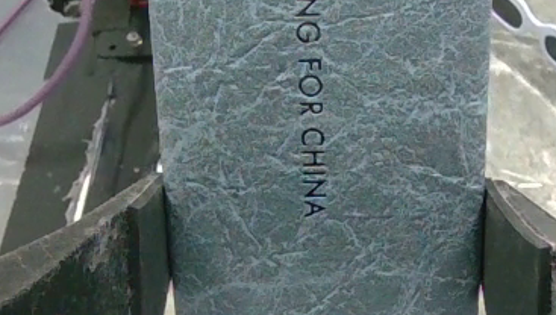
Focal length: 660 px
Given the spot at column 211, row 230 and the spot at column 526, row 55, return the one farther from the camera.
the spot at column 526, row 55
What's the range from the camera to the spot at column 78, row 296?
9.6cm
How far are the spot at column 211, row 230 and the spot at column 537, row 214 from each other?
6.4cm
